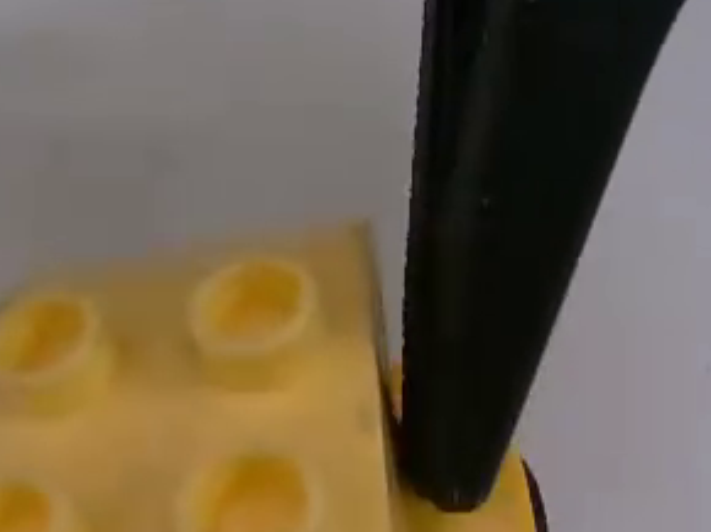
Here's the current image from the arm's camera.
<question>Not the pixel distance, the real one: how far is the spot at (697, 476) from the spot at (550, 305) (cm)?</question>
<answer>6.9</answer>
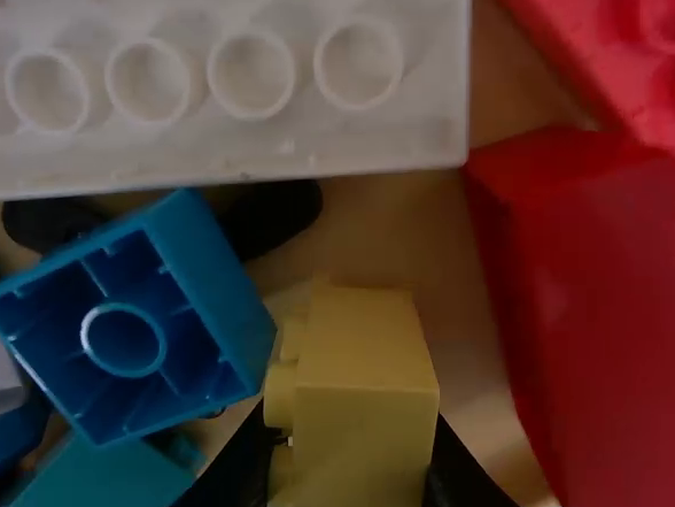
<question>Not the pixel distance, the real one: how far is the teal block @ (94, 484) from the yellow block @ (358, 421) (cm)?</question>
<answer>6.6</answer>
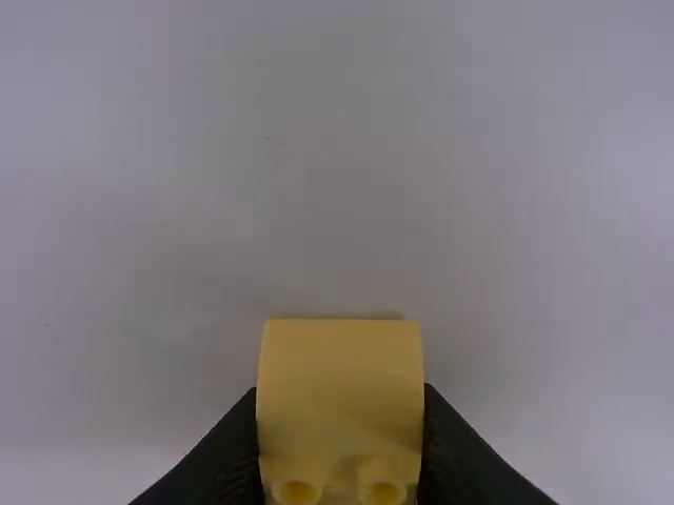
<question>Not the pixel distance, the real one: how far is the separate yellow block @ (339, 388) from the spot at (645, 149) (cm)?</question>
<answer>7.3</answer>
